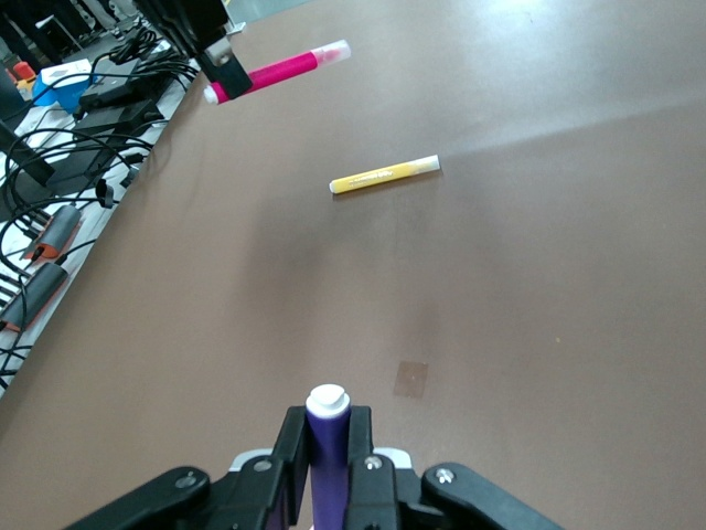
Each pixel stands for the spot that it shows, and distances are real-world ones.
Checking: how far is the spot at pixel x=500, y=277 from the spot at pixel x=205, y=437?
0.285 metres
the depth at the spot at pixel x=205, y=437?
0.358 metres
How far from the spot at pixel x=638, y=236 is the spot at pixel x=480, y=29?
0.497 metres
Is the spot at pixel x=489, y=384 further away from the camera than the spot at pixel x=500, y=277? Yes or no?
No
Report the depth value at the spot at pixel x=480, y=29.
0.690 metres
So how far away from us is the spot at pixel x=157, y=351 in this picture?
0.441 metres
The spot at pixel x=287, y=351 is how far from the camera?
0.390 metres
